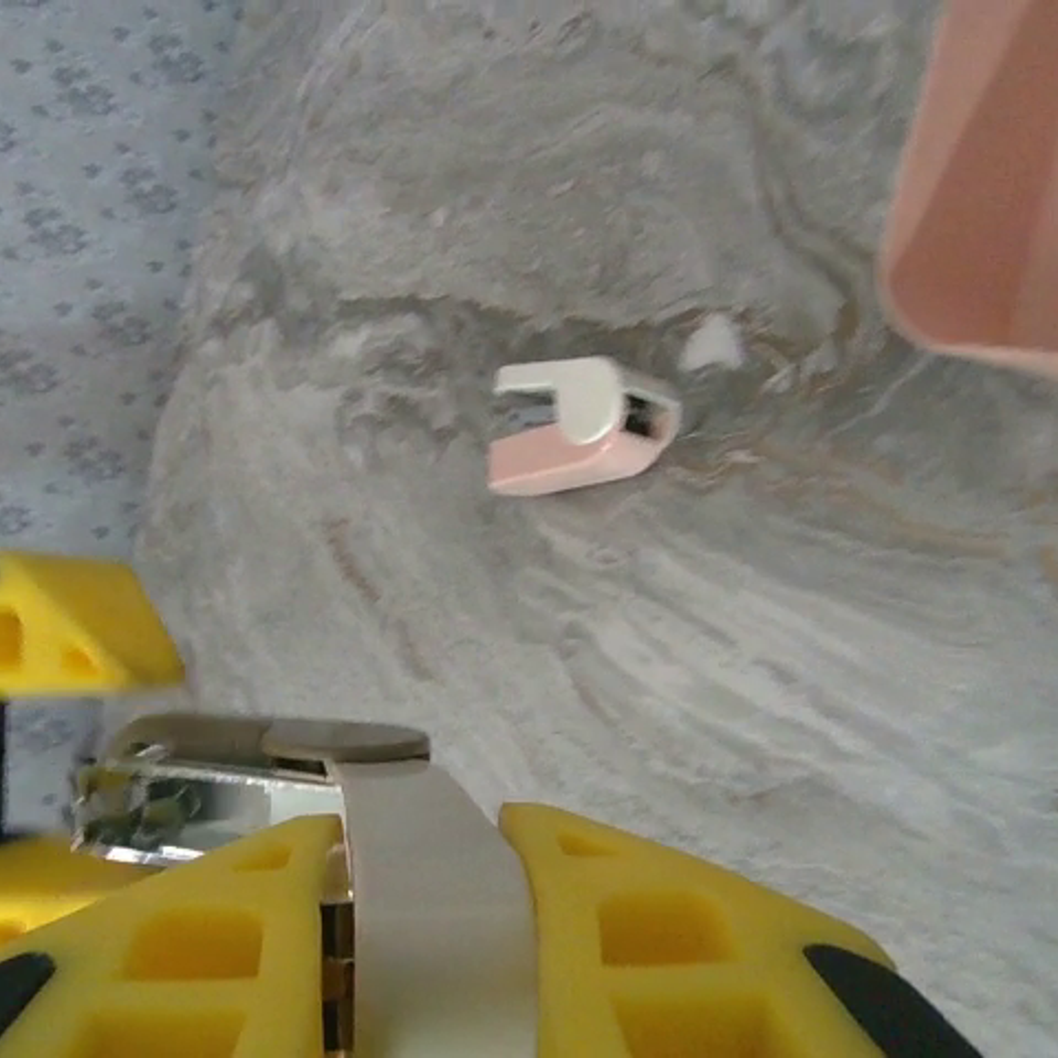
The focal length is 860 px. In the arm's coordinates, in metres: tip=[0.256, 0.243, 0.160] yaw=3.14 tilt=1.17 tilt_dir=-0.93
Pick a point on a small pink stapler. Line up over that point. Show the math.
Small pink stapler: at (618, 417)
Going straight down, the gripper lands at: (427, 855)
Offset right in the image ≈ -0.062 m (measured in the arm's xy plane; from this camera angle, the point appears right of the landing spot)
Offset up in the image ≈ 0.119 m
Image right, in the arm's axes = (cos(yaw), sin(yaw)) = (cos(3.14), sin(3.14)) = (-1.000, 0.002)
Image up, in the arm's axes = (-sin(yaw), cos(yaw)) = (-0.002, -1.000)
Move = offset right * image right + offset up * image up = -0.062 * (-1.000, 0.002) + 0.119 * (-0.002, -1.000) = (0.062, -0.119) m
Goal = tip + move = (0.256, 0.243) + (0.062, -0.119) = (0.318, 0.124) m
Length of the move = sqrt(0.062^2 + (-0.119)^2) = 0.134 m
Lined up before moving (within 0.02 m)? 0.134 >= 0.02, so no
